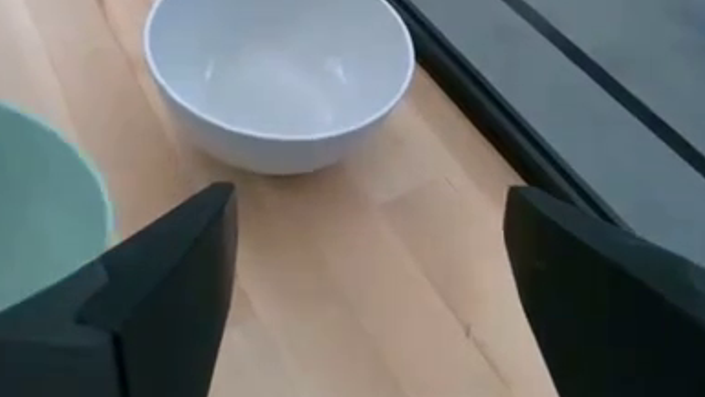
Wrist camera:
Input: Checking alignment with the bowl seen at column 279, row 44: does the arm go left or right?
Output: In this image, the bowl seen at column 279, row 44 sits on the gripper's left.
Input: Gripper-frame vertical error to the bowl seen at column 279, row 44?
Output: The up/down offset of the bowl seen at column 279, row 44 from the tool axis, in gripper coordinates, is 0.042 m down.
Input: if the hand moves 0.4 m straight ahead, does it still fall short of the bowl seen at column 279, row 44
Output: Nope
